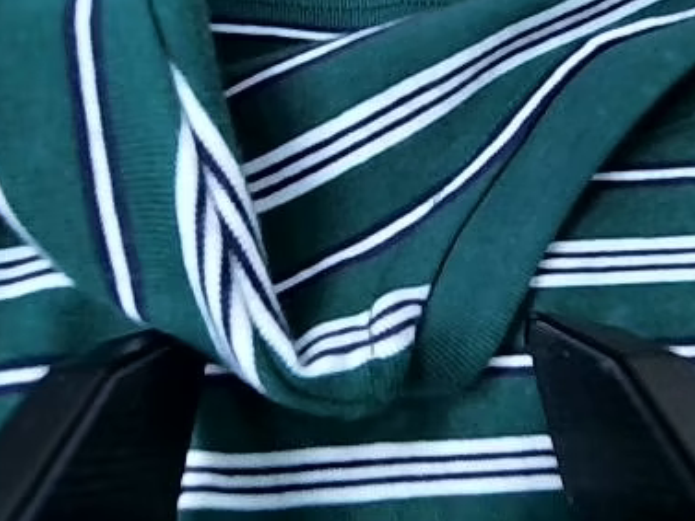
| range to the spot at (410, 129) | 11.3 cm |
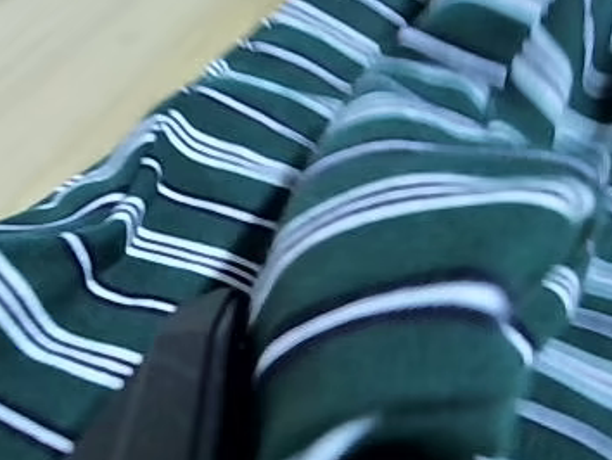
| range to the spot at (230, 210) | 13.1 cm |
